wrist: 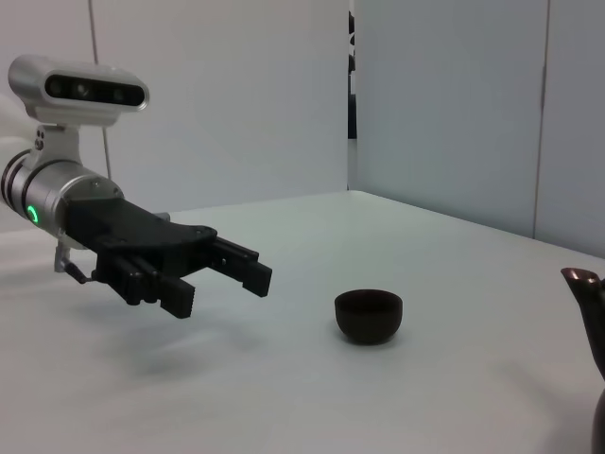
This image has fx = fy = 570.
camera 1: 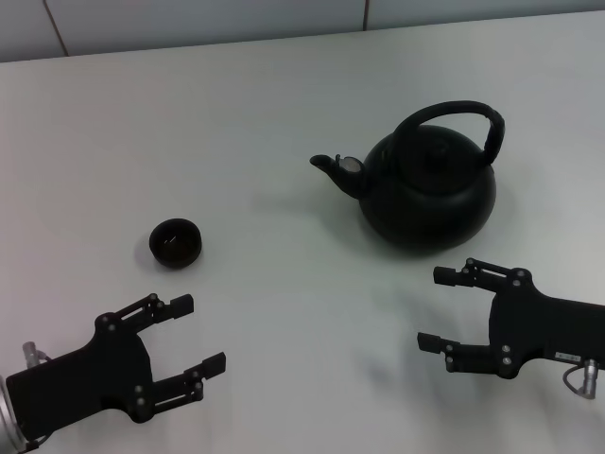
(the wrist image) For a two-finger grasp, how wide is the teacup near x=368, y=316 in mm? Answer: 49 mm
